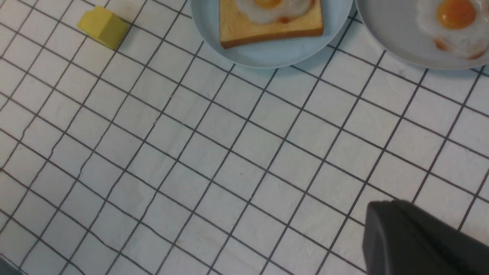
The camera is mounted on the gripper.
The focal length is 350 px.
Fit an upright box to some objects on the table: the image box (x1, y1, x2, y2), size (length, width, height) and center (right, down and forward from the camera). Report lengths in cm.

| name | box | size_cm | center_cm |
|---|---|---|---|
| yellow block | [77, 6, 128, 50] | [4.0, 3.8, 3.6] | [-17.1, -13.3, 43.5] |

